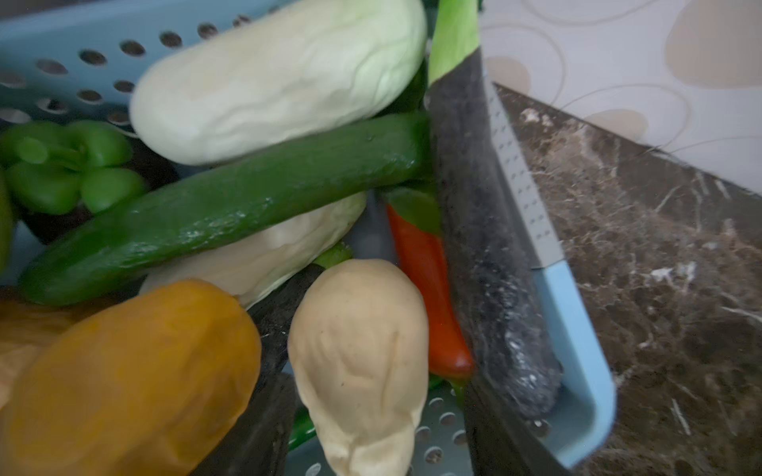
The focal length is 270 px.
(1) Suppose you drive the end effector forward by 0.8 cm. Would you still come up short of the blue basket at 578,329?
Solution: Yes.
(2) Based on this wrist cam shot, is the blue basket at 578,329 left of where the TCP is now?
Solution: No.
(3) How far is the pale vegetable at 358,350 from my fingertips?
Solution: The separation between the fingertips and the pale vegetable at 358,350 measures 1.6 cm.
